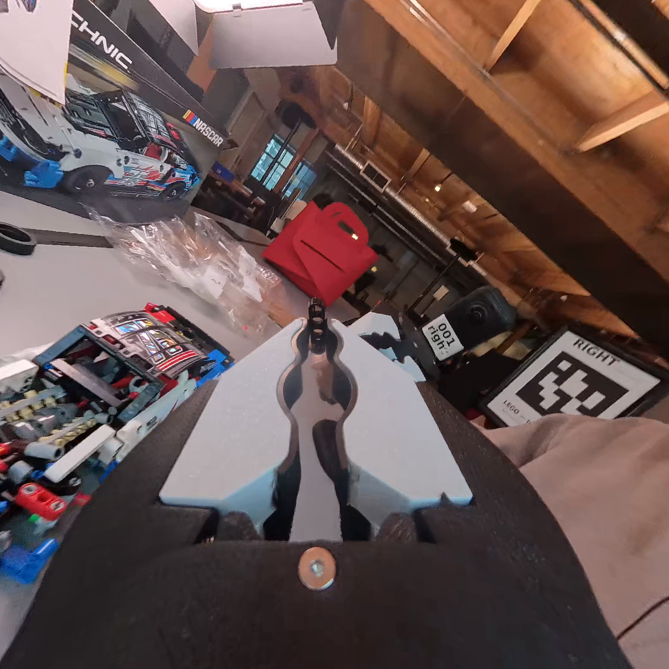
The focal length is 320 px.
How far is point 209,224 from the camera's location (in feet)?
2.086

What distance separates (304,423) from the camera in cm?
45.9

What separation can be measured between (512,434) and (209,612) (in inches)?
19.18

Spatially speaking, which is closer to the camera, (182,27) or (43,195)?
(43,195)

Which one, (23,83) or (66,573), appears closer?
(66,573)

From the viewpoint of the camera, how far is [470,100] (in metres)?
3.664

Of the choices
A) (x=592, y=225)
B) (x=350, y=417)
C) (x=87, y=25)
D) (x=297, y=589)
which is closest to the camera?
(x=297, y=589)

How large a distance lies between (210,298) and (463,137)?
4485 mm

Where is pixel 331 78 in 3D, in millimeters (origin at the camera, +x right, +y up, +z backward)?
(-80, 3977, -5225)

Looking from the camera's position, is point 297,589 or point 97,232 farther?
point 97,232

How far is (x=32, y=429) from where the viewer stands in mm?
173

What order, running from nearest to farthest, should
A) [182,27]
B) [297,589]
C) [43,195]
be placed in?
1. [297,589]
2. [43,195]
3. [182,27]

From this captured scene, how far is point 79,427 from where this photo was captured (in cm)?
18.8

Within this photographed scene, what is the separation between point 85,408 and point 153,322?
0.330ft

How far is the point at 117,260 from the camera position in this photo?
0.478 metres

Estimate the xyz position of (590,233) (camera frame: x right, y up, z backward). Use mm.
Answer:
(2927, 1133, -3893)

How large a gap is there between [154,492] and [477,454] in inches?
2.82

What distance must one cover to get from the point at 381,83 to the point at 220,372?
4.870m

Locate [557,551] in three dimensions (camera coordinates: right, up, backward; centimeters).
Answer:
(3.9, -3.9, -5.6)

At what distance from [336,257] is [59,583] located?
107.3 centimetres

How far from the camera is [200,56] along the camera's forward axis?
54.2cm

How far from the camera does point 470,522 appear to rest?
0.060 m

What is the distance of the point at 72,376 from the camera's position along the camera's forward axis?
0.645 feet
